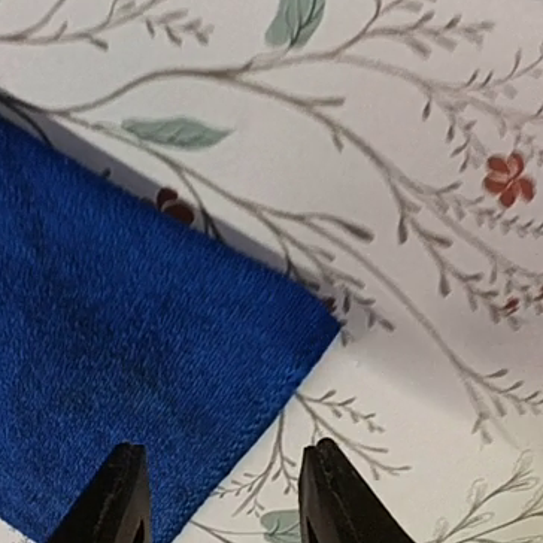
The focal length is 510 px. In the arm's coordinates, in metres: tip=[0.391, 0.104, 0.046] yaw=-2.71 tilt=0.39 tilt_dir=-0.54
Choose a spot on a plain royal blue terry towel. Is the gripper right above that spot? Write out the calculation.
Plain royal blue terry towel: pixel (27, 318)
Where the gripper would land: (255, 381)
Error right in the picture ≈ -0.069 m
Error up in the picture ≈ 0.012 m
Picture right, in the arm's axes = (cos(yaw), sin(yaw)) = (cos(-2.71), sin(-2.71)) = (-0.908, -0.418)
Picture up, in the arm's axes = (-sin(yaw), cos(yaw)) = (0.418, -0.908)
Move = error right · picture right + error up · picture up = -0.069 · (-0.908, -0.418) + 0.012 · (0.418, -0.908) = (0.068, 0.018) m
New position = tip + move = (0.391, 0.104) + (0.068, 0.018) = (0.459, 0.122) m
Distance to move = √(0.068² + 0.018²) = 0.070 m
Lined up (within 0.02 m)? 0.070 ≥ 0.02, so no
